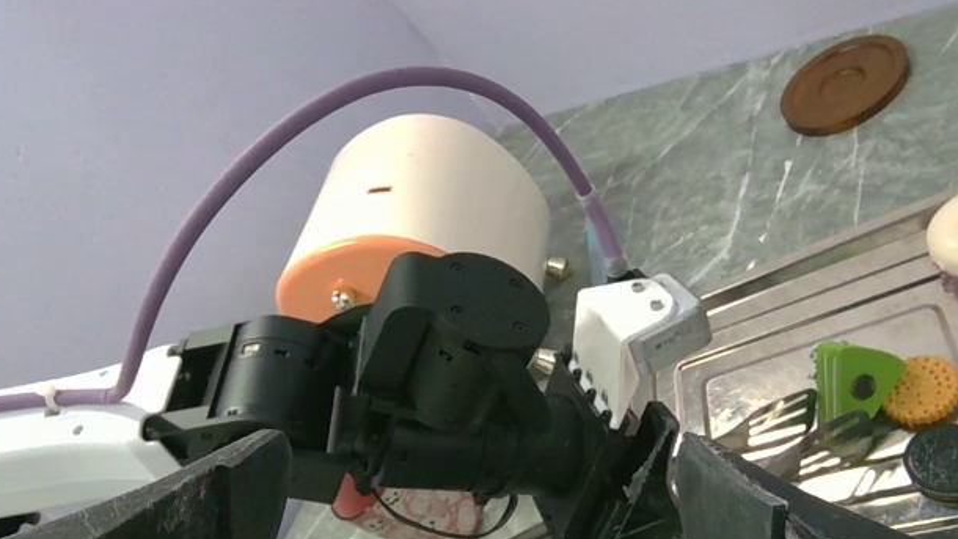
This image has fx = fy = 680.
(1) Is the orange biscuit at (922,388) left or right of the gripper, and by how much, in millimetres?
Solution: right by 272
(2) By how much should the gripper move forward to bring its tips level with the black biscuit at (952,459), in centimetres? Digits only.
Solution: 13.7
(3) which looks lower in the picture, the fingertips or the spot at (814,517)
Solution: the spot at (814,517)
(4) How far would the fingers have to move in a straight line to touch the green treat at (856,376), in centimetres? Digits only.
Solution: 37.1
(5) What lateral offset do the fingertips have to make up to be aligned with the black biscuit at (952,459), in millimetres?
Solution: right by 271
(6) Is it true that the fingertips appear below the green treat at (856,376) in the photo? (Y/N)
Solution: Y
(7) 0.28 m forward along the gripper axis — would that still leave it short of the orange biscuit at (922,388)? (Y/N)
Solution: N
